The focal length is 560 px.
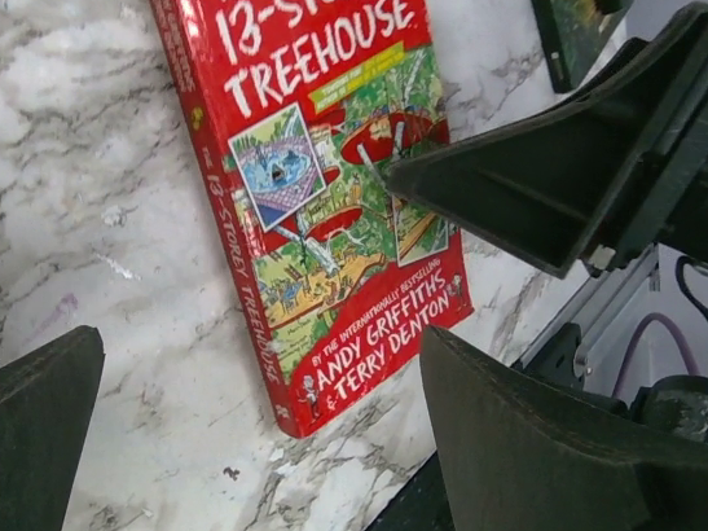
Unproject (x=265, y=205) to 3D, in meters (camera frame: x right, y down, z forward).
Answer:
(-0.035, -0.023, 0.215)

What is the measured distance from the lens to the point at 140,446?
20.1 centimetres

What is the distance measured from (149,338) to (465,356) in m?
0.127

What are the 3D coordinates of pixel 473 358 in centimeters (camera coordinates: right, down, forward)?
(2.4, 1.9, 12.0)

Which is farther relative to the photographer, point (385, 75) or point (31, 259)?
point (385, 75)

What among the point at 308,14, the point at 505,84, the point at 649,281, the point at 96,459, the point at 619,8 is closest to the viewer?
the point at 96,459

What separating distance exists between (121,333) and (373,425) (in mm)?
164

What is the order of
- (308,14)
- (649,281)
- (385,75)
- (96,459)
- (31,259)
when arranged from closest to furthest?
(31,259)
(96,459)
(308,14)
(385,75)
(649,281)

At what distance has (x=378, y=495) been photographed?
1.054ft

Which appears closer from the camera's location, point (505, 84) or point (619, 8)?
point (505, 84)

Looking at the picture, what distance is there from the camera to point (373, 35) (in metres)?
0.244

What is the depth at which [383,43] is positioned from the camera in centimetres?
24.9

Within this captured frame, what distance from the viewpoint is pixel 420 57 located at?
26.7cm

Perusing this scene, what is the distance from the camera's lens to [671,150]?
0.716 ft

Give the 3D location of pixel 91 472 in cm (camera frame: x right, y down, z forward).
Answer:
(-9.3, 7.3, 18.7)

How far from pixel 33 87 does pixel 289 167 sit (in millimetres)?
96

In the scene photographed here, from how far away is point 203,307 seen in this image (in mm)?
217

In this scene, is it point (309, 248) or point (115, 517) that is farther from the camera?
point (309, 248)

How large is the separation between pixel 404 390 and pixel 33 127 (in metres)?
0.239

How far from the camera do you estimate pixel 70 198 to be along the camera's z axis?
17.3 centimetres

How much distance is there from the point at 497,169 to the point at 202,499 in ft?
0.596

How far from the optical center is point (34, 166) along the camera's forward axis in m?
0.163

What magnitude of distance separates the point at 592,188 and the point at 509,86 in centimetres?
18.3
